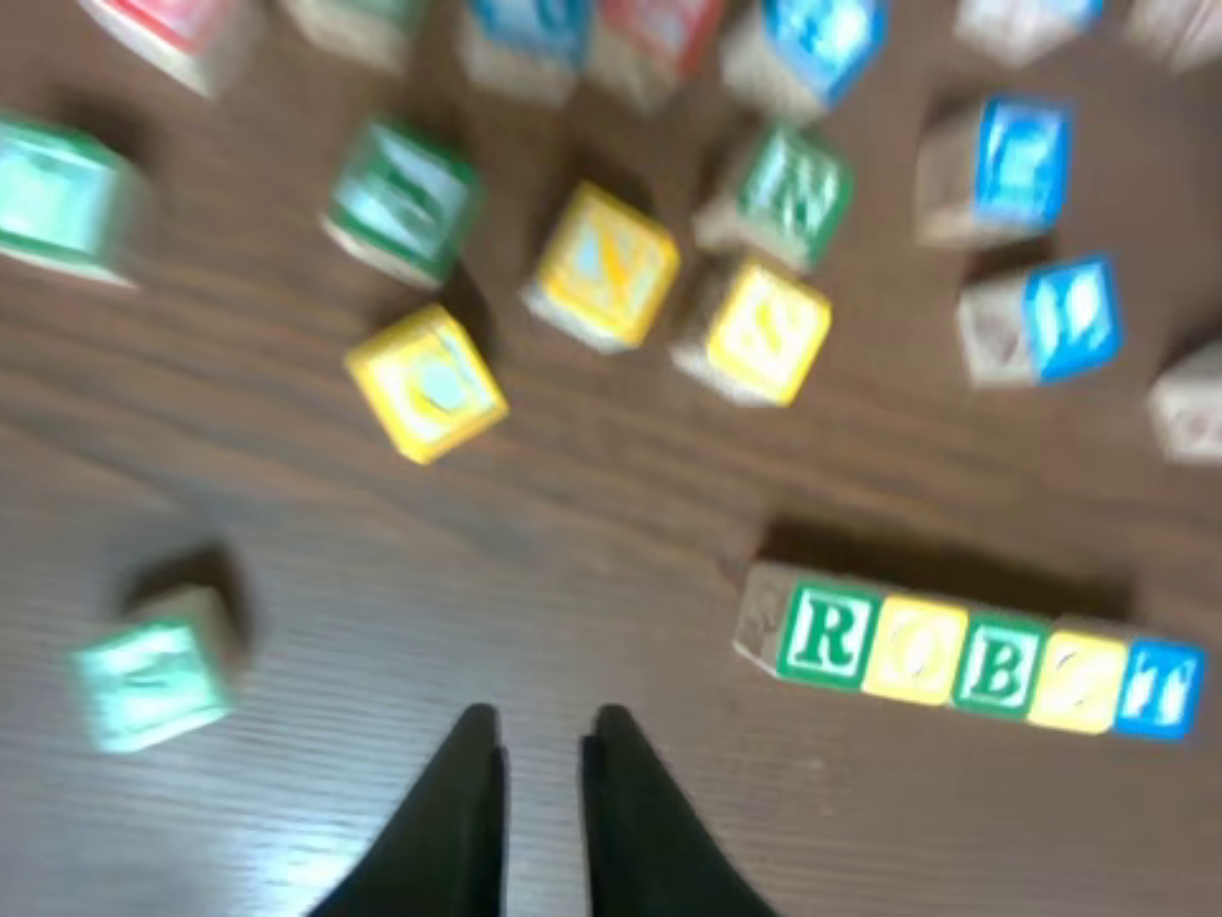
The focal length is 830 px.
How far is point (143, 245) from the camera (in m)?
0.231
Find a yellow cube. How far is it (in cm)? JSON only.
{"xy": [416, 368], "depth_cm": 21.7}
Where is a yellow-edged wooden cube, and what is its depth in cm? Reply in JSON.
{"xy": [754, 334], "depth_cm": 23.5}
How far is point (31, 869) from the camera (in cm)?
23.7
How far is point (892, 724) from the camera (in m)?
0.286
